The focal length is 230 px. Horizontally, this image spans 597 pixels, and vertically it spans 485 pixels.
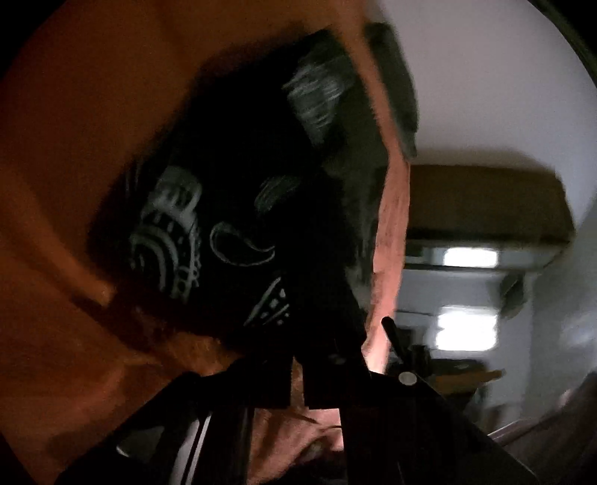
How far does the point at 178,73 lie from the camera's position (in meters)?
0.117

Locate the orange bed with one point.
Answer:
[75, 131]

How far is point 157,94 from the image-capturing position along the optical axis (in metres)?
0.111

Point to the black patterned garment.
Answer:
[231, 209]
